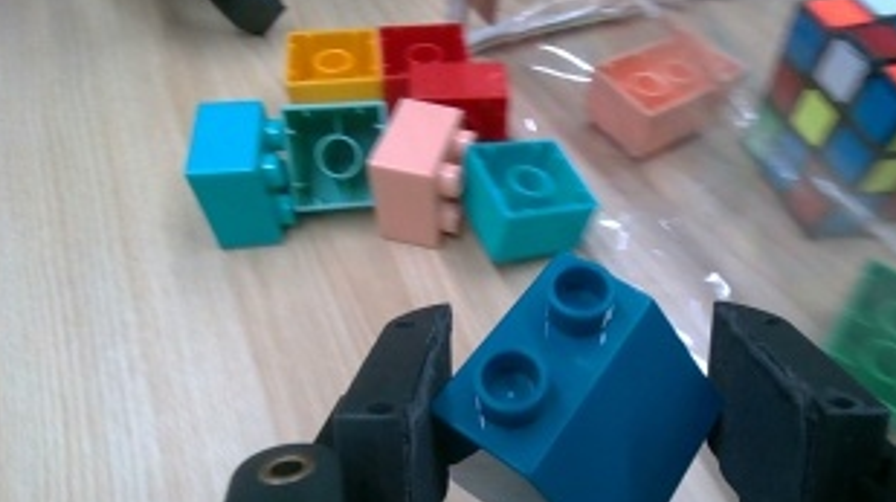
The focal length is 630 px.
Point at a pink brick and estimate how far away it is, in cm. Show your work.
Pixel: (419, 172)
Edge pixels: (408, 241), (430, 104)
Size in the image = √((430 - 408)² + (241 - 104)²) = 139 px
True size ≈ 4.2 cm
Distance from the camera = focal length · true size / size in the image = 630 · 4.2 / 139 = 19.0 cm
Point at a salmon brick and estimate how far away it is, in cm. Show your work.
Pixel: (653, 88)
Edge pixels: (599, 124), (729, 59)
Size in the image = √((729 - 599)² + (124 - 59)²) = 145 px
True size ≈ 5.4 cm
Distance from the camera = focal length · true size / size in the image = 630 · 5.4 / 145 = 23.5 cm
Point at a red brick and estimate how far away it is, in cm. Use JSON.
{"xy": [448, 73], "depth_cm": 20.5}
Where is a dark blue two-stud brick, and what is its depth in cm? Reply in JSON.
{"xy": [569, 422], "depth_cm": 7.6}
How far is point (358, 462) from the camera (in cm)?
6.9
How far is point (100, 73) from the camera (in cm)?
24.1
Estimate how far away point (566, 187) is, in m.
0.194
